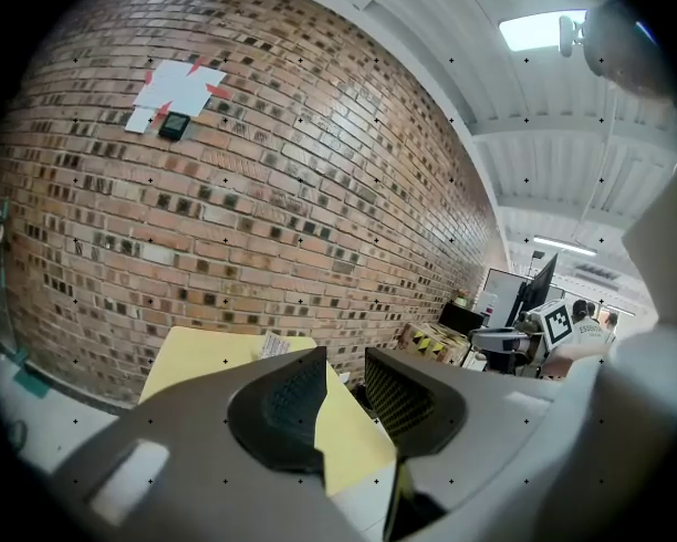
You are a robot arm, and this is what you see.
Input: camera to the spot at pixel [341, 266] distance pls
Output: approx. 776mm
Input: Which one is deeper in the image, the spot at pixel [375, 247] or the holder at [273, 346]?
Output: the spot at pixel [375, 247]
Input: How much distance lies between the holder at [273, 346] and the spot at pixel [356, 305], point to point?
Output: approx. 516mm
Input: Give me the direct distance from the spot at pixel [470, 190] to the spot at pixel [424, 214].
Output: approx. 889mm
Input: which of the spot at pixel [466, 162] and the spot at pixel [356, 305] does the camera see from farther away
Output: the spot at pixel [466, 162]
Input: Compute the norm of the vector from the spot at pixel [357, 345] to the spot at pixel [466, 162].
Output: approx. 1817mm
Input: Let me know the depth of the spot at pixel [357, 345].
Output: approx. 1000mm
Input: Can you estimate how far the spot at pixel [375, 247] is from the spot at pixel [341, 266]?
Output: approx. 218mm
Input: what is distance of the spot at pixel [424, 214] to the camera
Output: approx. 982mm
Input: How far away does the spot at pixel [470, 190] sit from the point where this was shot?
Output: approx. 1273mm
